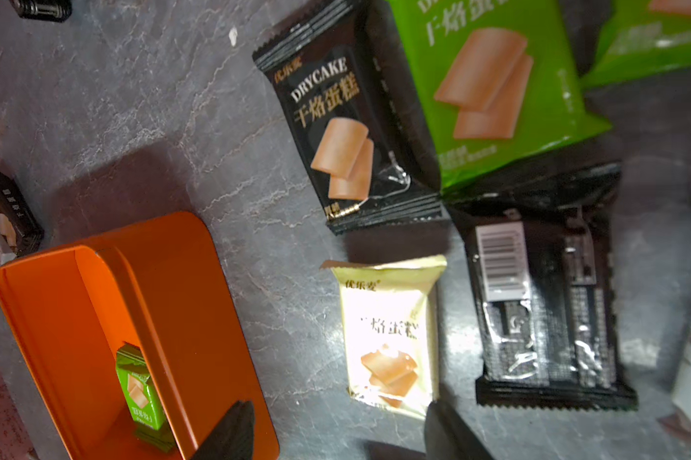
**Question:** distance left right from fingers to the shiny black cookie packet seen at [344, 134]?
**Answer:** 0.003 m right.

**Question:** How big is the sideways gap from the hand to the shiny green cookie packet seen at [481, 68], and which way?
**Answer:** 0.046 m right.

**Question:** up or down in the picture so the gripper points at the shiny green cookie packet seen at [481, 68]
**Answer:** Up.

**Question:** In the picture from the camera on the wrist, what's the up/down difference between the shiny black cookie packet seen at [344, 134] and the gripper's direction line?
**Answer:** 0.062 m up.

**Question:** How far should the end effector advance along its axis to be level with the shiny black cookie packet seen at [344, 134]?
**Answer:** 0.072 m.

